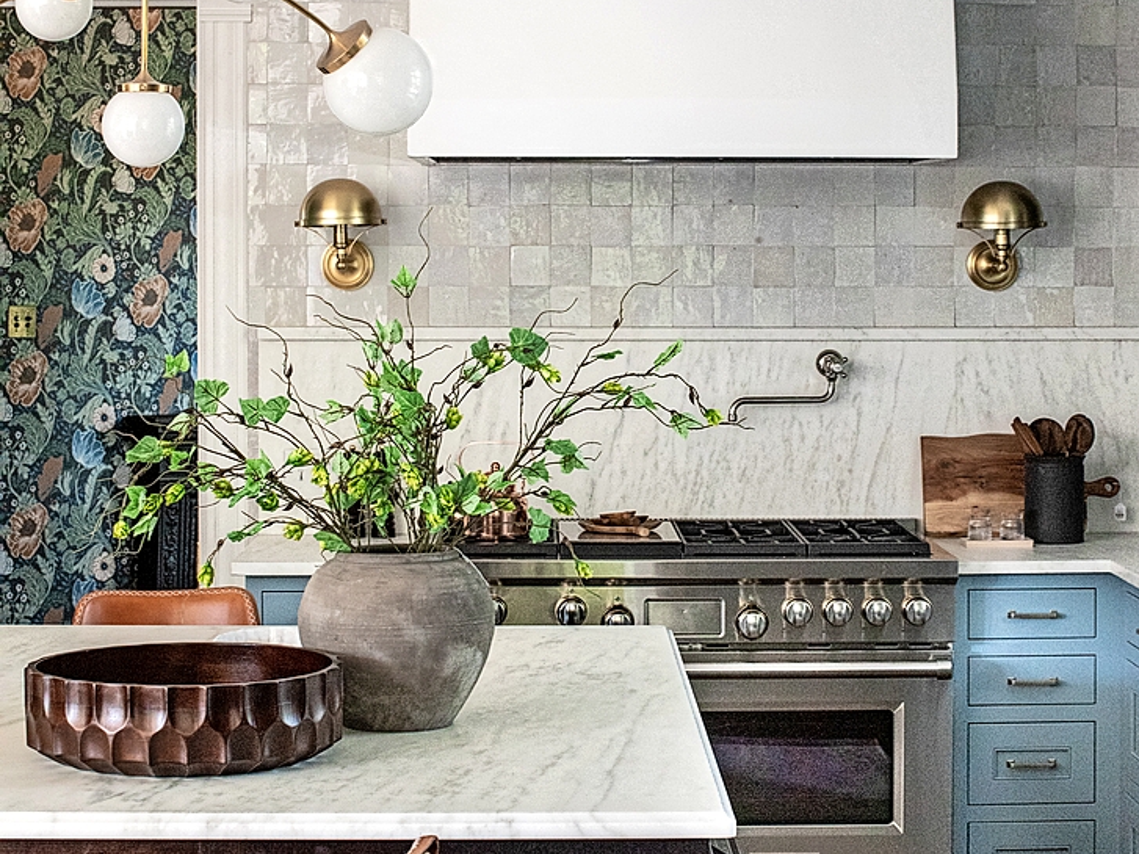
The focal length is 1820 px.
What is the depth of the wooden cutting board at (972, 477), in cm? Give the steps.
Edge pixels: (922, 484), (1024, 484)
Real size ≈ 27.3 cm
Size in pixels = 1024 − 922 = 102 px
Depth = focal length × real size / size in pixels = 1820 × 27.3 / 102 = 487.1 cm
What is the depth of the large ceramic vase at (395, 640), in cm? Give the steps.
Edge pixels: (298, 631), (494, 631)
Real size ≈ 27.2 cm
Size in pixels = 494 − 298 = 196 px
Depth = focal length × real size / size in pixels = 1820 × 27.2 / 196 = 252.6 cm
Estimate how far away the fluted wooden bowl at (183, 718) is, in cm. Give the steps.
Edge pixels: (25, 716), (341, 702)
Real size ≈ 39.6 cm
Size in pixels = √((341 − 25)² + (716 − 702)²) = 316 px
Depth = focal length × real size / size in pixels = 1820 × 39.6 / 316 = 228.1 cm
